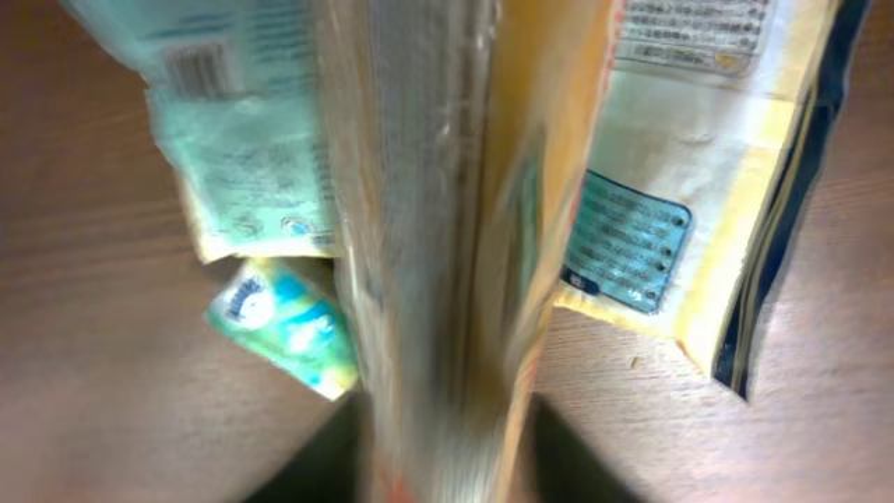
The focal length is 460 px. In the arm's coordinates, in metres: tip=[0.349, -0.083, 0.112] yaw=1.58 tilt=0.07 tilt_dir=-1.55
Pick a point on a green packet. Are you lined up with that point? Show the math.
Green packet: at (271, 312)
Spot straight below the gripper: (464, 216)
Gap right in the image ≈ -0.081 m
Gap up in the image ≈ -0.036 m
Image right, in the arm's axes = (cos(yaw), sin(yaw)) = (cos(1.58), sin(1.58)) = (-0.009, 1.000)
Image up, in the arm's axes = (-sin(yaw), cos(yaw)) = (-1.000, -0.009)
Move = gap right × image right + gap up × image up = -0.081 × (-0.009, 1.000) + (-0.036) × (-1.000, -0.009) = (0.037, -0.081) m
Goal = tip + move = (0.349, -0.083) + (0.037, -0.081) = (0.386, -0.164) m
Distance to move = √(0.037² + (-0.081)²) = 0.089 m
Lined up (within 0.02 m)? 0.089 ≥ 0.02, so no
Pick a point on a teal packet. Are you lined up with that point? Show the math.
Teal packet: at (253, 175)
Spot straight below the gripper: (464, 216)
Gap right in the image ≈ -0.070 m
Gap up in the image ≈ 0.030 m
Image right, in the arm's axes = (cos(yaw), sin(yaw)) = (cos(1.58), sin(1.58)) = (-0.009, 1.000)
Image up, in the arm's axes = (-sin(yaw), cos(yaw)) = (-1.000, -0.009)
Move = gap right × image right + gap up × image up = -0.070 × (-0.009, 1.000) + 0.030 × (-1.000, -0.009) = (-0.029, -0.070) m
Goal = tip + move = (0.349, -0.083) + (-0.029, -0.070) = (0.320, -0.153) m
Distance to move = √((-0.029)² + (-0.070)²) = 0.076 m
Lined up (within 0.02 m)? 0.076 ≥ 0.02, so no
